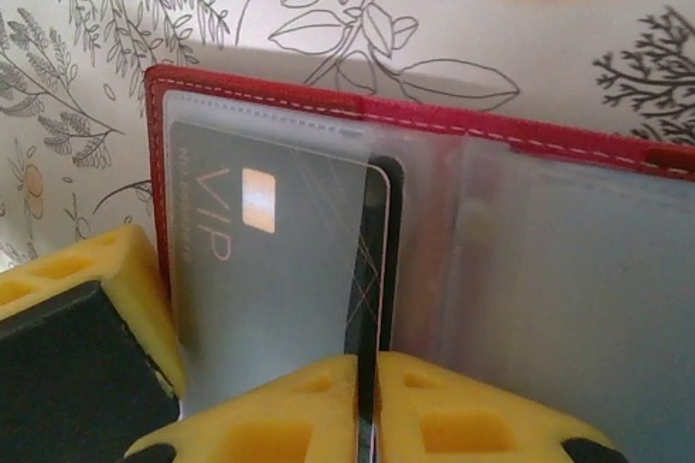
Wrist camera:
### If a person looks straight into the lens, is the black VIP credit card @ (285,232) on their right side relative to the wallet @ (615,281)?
yes

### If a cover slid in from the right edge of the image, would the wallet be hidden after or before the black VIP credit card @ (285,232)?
before

